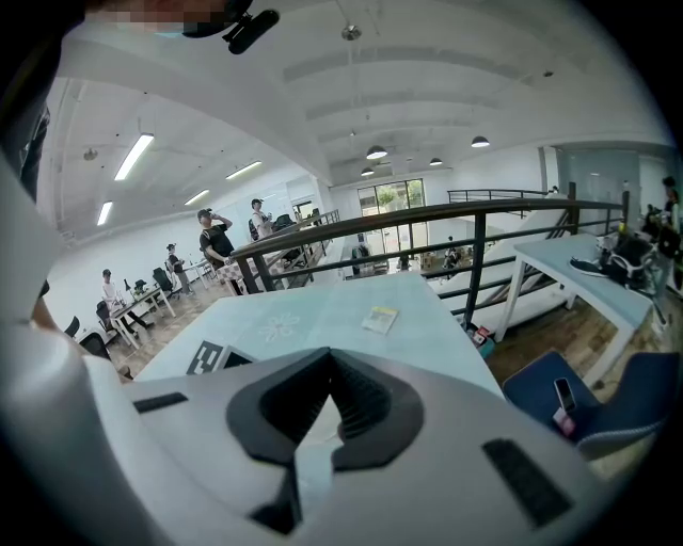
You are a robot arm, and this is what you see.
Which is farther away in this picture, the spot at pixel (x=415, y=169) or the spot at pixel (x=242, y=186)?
The spot at pixel (x=415, y=169).
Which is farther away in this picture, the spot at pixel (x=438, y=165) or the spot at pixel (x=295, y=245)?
The spot at pixel (x=438, y=165).
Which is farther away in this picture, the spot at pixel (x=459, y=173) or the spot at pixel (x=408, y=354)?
The spot at pixel (x=459, y=173).
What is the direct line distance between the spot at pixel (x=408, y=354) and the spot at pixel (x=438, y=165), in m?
7.35 m.
